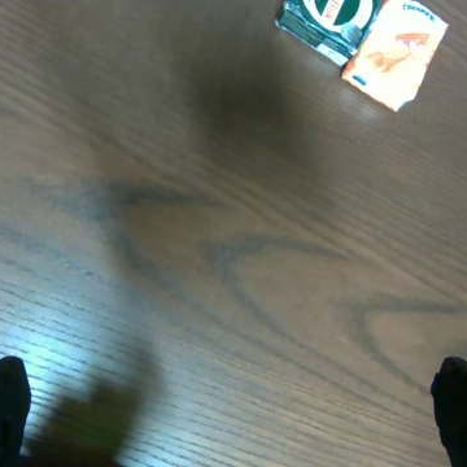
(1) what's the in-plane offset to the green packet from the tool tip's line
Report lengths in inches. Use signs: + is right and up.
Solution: +3, +3
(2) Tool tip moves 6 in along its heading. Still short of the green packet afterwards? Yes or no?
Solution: yes
